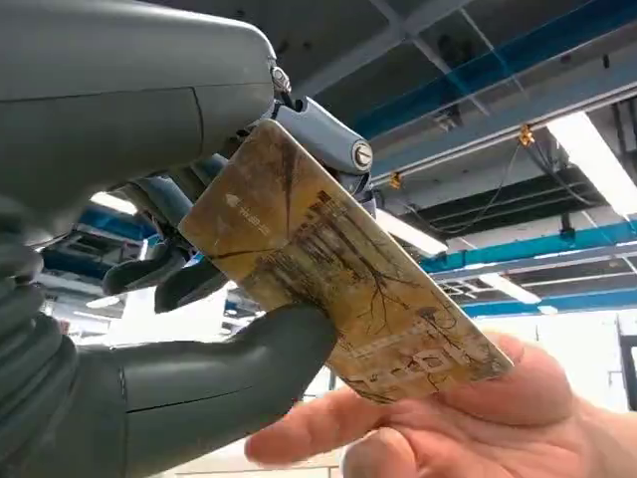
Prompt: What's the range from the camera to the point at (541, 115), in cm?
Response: Around 214 cm

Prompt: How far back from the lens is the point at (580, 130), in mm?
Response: Around 2137 mm

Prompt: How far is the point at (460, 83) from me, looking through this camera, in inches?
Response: Around 88 in

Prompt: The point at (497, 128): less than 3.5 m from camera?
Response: Yes

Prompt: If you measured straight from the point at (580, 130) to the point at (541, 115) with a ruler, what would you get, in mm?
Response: Around 223 mm

